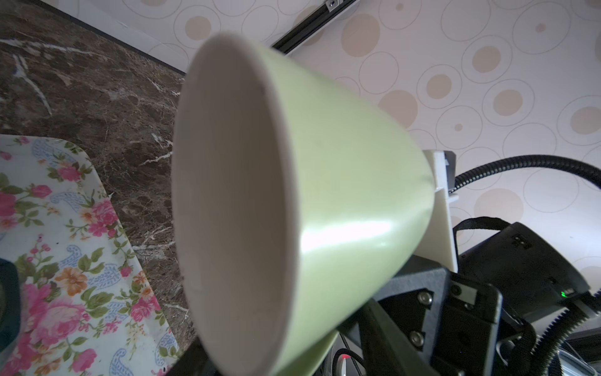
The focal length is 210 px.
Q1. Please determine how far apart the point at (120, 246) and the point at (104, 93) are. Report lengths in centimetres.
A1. 22.2 centimetres.

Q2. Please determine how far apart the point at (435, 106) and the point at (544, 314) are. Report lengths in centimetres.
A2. 52.0 centimetres.

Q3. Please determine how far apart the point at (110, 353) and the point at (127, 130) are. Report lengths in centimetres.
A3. 27.1 centimetres.

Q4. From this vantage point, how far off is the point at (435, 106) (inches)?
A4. 22.0 inches.

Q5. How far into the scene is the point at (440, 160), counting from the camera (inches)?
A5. 5.8 inches.

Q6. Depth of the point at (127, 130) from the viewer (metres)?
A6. 0.320 metres.

